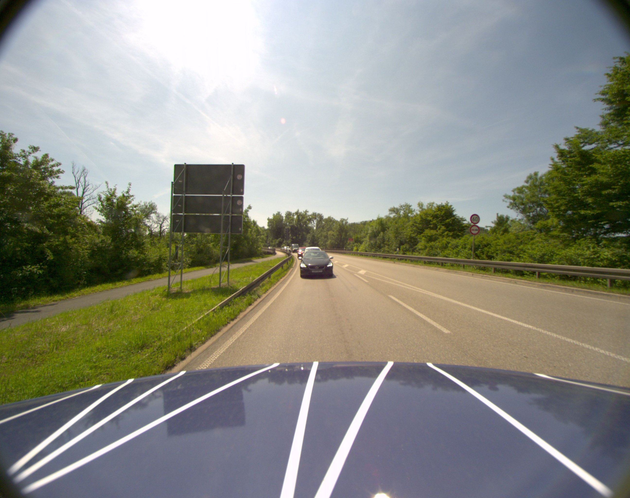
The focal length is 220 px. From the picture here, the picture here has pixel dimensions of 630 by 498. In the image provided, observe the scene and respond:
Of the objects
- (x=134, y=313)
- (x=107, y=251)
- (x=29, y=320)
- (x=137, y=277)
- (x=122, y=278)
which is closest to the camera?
(x=134, y=313)

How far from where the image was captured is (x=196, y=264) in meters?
19.1

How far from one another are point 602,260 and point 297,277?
1267 cm

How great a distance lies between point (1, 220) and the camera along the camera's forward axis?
8.37m

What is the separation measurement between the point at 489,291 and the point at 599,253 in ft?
15.2

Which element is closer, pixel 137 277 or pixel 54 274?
pixel 54 274

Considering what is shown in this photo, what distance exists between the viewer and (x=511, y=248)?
13.0 meters

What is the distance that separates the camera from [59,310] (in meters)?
7.85

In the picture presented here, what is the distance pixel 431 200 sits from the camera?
31.3 meters

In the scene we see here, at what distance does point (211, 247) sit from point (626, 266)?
26.6 metres

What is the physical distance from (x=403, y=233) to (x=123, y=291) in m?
25.4

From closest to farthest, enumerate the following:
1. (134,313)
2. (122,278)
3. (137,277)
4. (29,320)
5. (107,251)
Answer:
(134,313)
(29,320)
(107,251)
(122,278)
(137,277)

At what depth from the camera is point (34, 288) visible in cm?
879

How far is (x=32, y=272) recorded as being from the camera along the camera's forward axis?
8617mm

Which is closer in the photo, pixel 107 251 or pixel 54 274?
pixel 54 274

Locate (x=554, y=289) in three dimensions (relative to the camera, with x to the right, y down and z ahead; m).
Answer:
(7.99, 1.26, 7.42)

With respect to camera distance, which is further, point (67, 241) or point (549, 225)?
point (549, 225)

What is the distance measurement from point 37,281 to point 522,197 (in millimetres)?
54034

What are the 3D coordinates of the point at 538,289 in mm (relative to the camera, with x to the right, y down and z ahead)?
(7863, 1322, 7824)

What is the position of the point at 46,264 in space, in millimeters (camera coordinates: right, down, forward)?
(-13140, 635, 10769)

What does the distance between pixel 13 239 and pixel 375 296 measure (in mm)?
15151

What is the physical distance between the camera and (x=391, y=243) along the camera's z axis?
2842 centimetres

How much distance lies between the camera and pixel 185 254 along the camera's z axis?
20.5m
